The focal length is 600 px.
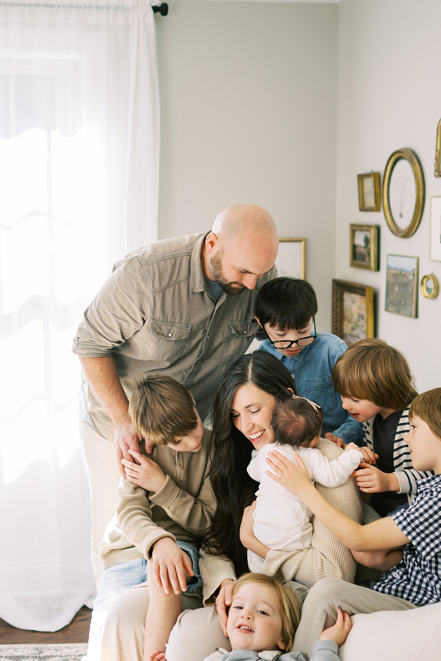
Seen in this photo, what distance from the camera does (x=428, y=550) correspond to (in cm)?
132

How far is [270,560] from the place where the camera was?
1.49 metres

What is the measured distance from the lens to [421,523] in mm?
1321

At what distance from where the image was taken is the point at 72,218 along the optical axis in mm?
2869

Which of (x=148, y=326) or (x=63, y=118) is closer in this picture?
(x=148, y=326)

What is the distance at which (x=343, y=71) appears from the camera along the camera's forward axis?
9.55ft

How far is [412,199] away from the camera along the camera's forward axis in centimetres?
228

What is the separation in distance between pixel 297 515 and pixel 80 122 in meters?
2.13

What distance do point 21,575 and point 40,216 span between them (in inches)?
68.4

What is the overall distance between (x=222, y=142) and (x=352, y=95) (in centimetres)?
66

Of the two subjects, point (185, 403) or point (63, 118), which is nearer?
point (185, 403)

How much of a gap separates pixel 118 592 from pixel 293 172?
2124 millimetres

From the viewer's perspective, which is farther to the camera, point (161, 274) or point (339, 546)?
point (161, 274)

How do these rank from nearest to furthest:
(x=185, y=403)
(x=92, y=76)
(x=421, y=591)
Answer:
1. (x=421, y=591)
2. (x=185, y=403)
3. (x=92, y=76)

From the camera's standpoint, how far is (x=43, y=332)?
290 centimetres

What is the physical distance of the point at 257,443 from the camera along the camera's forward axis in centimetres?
164

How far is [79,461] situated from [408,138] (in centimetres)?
209

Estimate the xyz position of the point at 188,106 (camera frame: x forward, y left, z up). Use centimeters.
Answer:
(290, 16, 108)

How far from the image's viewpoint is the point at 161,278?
187 centimetres

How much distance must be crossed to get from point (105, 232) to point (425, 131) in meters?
1.50

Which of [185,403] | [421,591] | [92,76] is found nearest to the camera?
[421,591]

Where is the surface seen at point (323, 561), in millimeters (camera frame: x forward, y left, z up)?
(1464, -253, -565)

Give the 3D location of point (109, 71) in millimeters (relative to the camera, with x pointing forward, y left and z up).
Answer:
(2801, 517, 1207)
